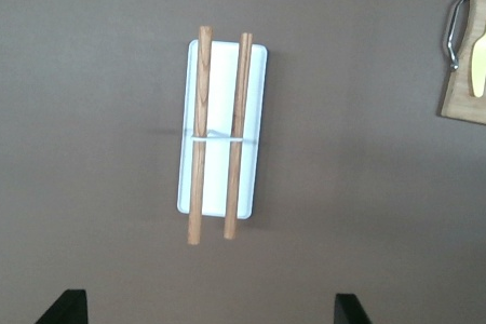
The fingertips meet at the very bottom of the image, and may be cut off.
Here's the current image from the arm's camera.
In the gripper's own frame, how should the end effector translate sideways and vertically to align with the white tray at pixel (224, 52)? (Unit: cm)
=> 0.9 left and 16.9 up
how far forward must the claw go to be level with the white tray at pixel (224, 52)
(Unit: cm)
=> 40.9
